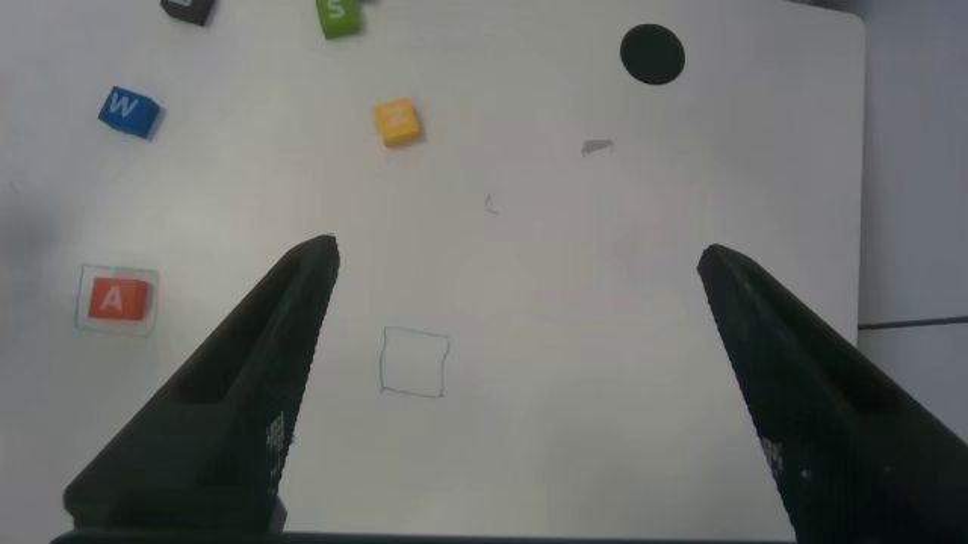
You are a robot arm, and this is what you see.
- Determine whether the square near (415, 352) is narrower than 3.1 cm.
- No
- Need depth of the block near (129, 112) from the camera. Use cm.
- The block near (129, 112) sits about 37 cm away.
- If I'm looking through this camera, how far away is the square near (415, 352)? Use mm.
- 379 mm or so.
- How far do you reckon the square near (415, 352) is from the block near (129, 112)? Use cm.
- ~29 cm
